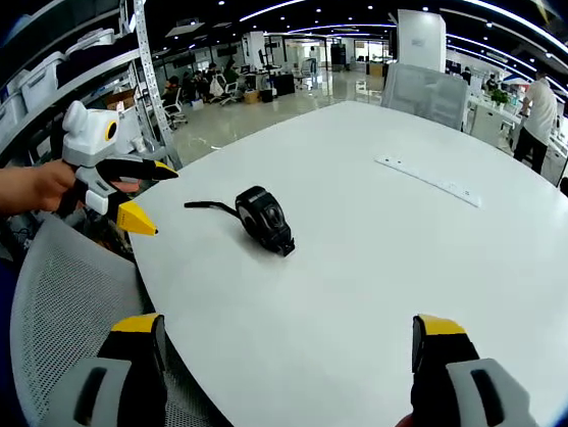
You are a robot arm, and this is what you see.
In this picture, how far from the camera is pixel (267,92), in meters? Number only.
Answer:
4.306
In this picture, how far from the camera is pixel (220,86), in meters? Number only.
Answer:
4.644
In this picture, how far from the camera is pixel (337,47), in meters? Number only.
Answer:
5.013
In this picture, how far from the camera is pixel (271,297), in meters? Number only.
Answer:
0.276
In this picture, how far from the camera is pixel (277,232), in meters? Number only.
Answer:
0.318
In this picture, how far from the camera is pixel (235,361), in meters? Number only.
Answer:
0.211
